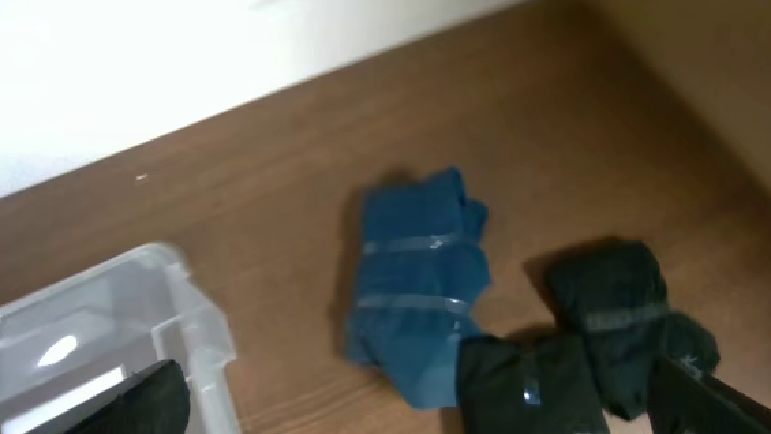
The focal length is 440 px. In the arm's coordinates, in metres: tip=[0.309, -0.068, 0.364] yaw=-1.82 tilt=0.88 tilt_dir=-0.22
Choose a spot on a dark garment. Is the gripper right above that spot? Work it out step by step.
Dark garment: at (532, 416)
Spot straight below the gripper: (413, 424)
Error right in the image ~ 0.108 m
Error up in the image ~ 0.006 m
Image right, in the arm's axes = (cos(yaw), sin(yaw)) = (cos(-1.82), sin(-1.82)) = (-0.247, -0.969)
Image up, in the arm's axes = (-sin(yaw), cos(yaw)) = (0.969, -0.247)
Move = error right * image right + error up * image up = 0.108 * (-0.247, -0.969) + 0.006 * (0.969, -0.247) = (-0.021, -0.106) m
Goal = tip + move = (0.309, -0.068) + (-0.021, -0.106) = (0.288, -0.174) m
Length of the move = sqrt((-0.021)**2 + (-0.106)**2) = 0.108 m
Lined up (within 0.02 m)? 0.108 >= 0.02, so no
